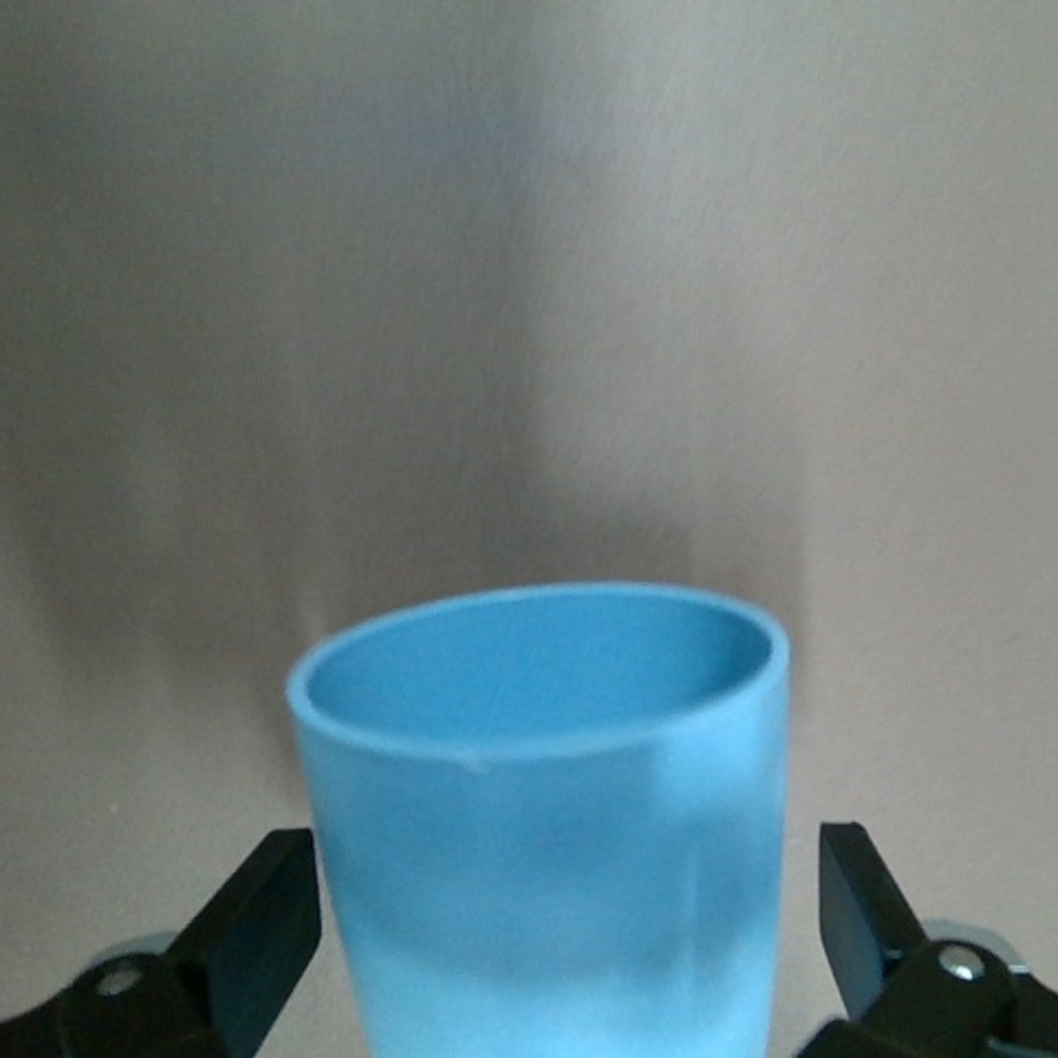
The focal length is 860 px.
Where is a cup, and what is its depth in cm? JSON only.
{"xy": [545, 770], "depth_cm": 11.5}
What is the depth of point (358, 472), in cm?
17.0
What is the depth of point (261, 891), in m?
0.128
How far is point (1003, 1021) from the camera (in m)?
0.095
